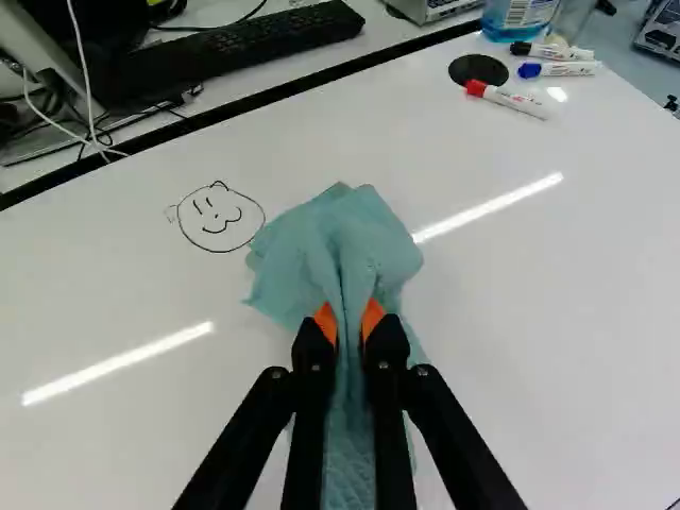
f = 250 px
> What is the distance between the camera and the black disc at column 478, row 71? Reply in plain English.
Maybe 387 millimetres.
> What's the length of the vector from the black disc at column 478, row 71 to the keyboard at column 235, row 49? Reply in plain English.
The distance is about 386 millimetres.
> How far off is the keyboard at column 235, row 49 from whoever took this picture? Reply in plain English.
400 millimetres, roughly.
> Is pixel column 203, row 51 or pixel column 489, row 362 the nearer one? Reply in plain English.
Pixel column 489, row 362 is the nearer one.
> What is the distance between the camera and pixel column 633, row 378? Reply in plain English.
That's 214 millimetres.
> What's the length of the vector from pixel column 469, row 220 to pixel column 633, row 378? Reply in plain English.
Approximately 203 millimetres.
